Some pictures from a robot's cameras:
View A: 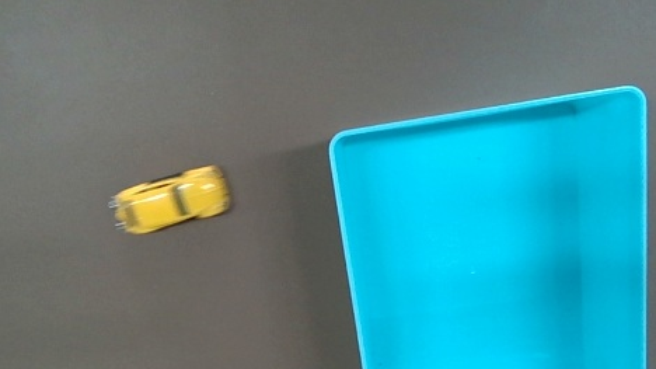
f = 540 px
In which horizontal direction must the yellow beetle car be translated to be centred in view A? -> Right
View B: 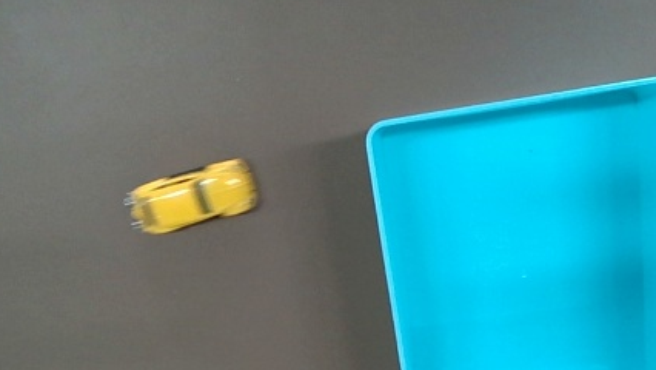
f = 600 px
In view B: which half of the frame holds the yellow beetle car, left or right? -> Left
